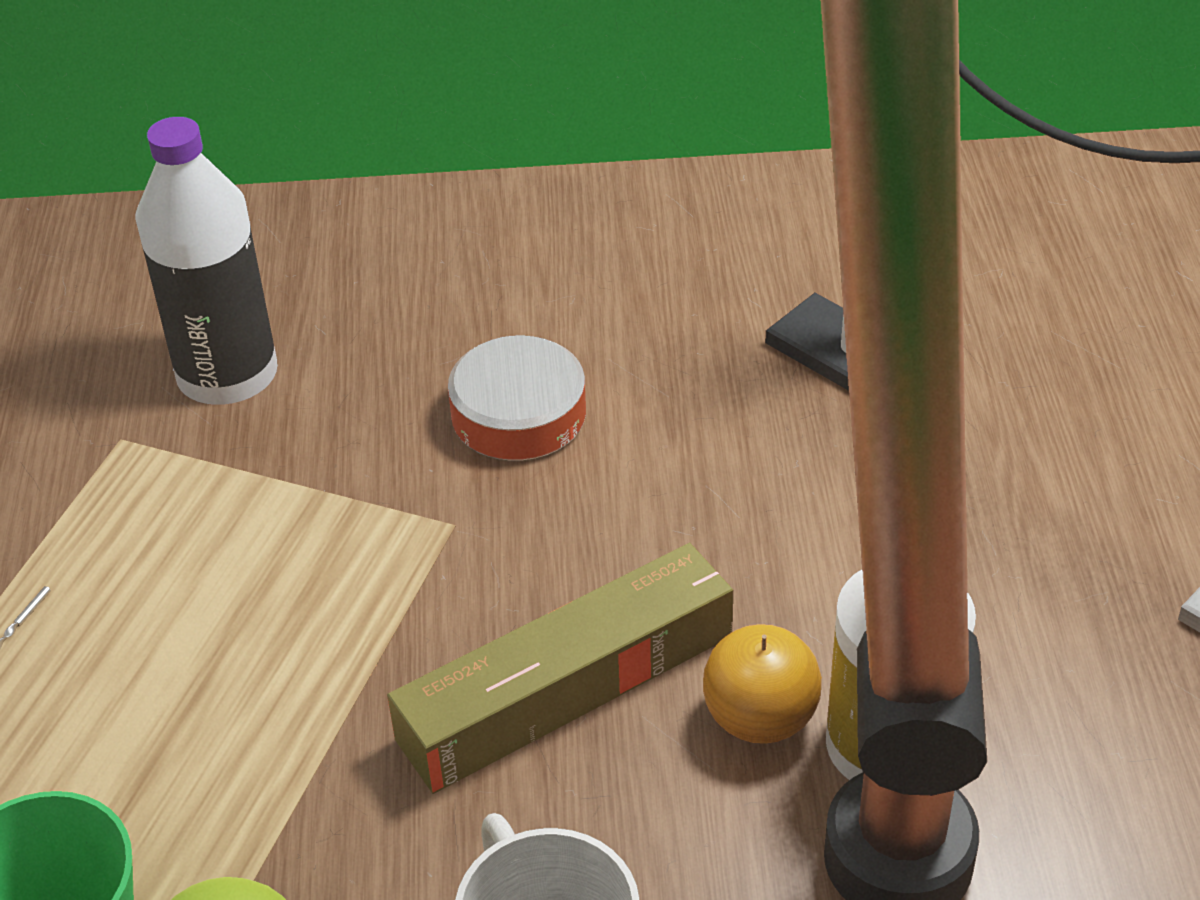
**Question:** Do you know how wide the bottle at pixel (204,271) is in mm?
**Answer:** Around 66 mm.

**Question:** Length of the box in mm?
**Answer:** Around 198 mm.

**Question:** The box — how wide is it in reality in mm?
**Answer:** Around 57 mm.

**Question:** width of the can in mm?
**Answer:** Around 83 mm.

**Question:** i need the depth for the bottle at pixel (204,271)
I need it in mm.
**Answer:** Around 1167 mm.

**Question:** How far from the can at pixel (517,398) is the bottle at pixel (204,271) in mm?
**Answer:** Around 203 mm.

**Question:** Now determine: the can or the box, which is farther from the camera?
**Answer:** The can.

